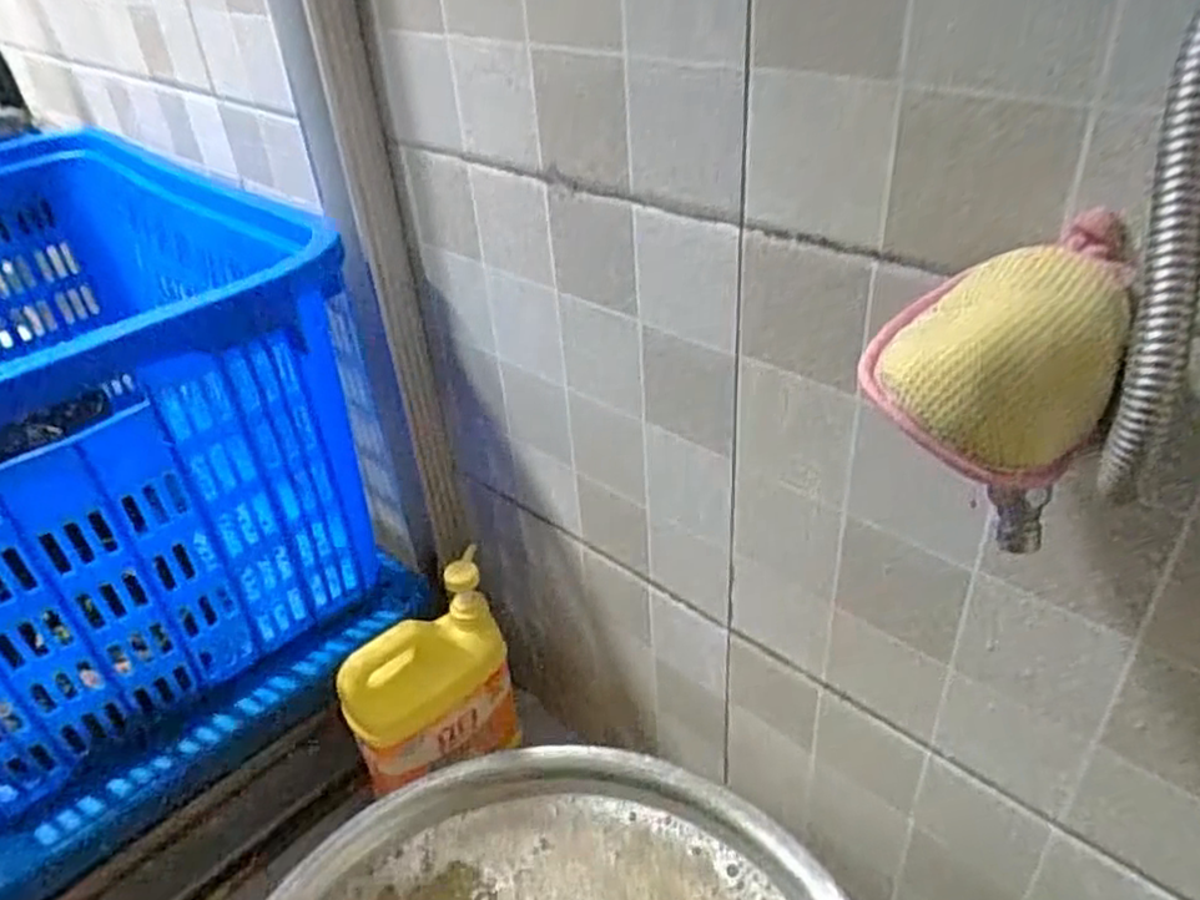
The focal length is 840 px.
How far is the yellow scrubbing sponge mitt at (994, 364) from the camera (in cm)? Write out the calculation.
Edges: (1020, 247), (1020, 488)
Real size ≈ 9.0 cm
Apparent size = 488 - 247 = 241 px
Depth = focal length * real size / apparent size = 840 * 9.0 / 241 = 31.4 cm
